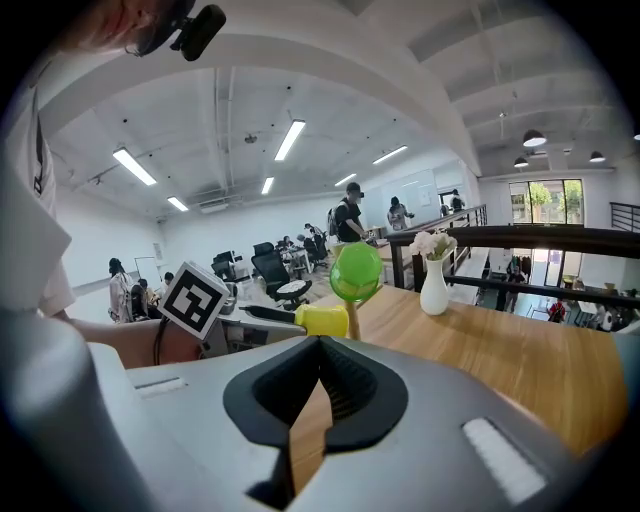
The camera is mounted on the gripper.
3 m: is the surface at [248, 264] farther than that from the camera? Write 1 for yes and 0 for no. 1
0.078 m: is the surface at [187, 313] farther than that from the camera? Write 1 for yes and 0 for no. 1
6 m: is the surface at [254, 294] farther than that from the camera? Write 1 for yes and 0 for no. 0
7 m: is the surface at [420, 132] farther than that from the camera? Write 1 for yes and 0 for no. 0
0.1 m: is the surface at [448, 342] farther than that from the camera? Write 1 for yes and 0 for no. 1
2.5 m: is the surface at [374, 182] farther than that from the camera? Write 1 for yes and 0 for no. 1
